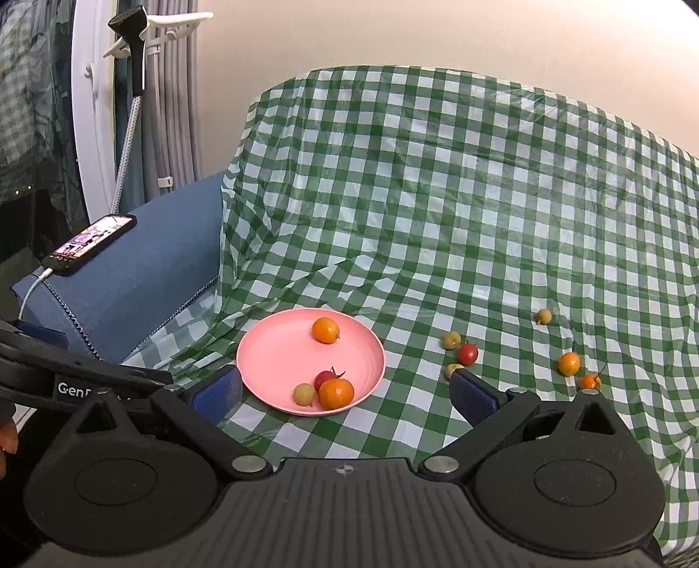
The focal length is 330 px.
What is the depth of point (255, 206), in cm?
62.7
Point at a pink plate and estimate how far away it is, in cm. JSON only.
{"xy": [280, 354], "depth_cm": 45.0}
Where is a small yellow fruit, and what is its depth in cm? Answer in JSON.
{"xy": [452, 340], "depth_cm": 47.8}
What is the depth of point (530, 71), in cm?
58.8
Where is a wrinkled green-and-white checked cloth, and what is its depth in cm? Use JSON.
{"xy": [423, 204], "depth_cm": 67.1}
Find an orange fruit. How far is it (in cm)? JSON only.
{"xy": [336, 393], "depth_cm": 35.5}
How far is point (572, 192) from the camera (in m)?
0.586
